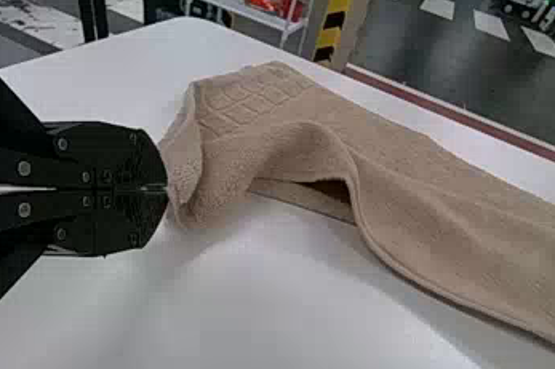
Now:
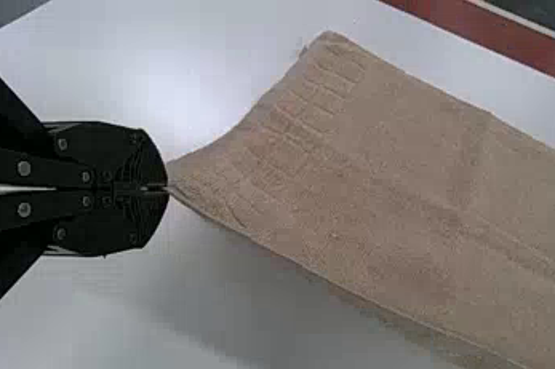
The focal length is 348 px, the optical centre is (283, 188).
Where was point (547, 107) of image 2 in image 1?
out of view
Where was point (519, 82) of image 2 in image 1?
[532, 169]
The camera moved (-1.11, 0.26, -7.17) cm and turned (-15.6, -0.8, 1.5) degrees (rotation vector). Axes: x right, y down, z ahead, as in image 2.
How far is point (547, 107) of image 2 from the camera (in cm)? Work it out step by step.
Match in image 1: out of view, so can't triangulate
Depth ≈ 43.3 cm
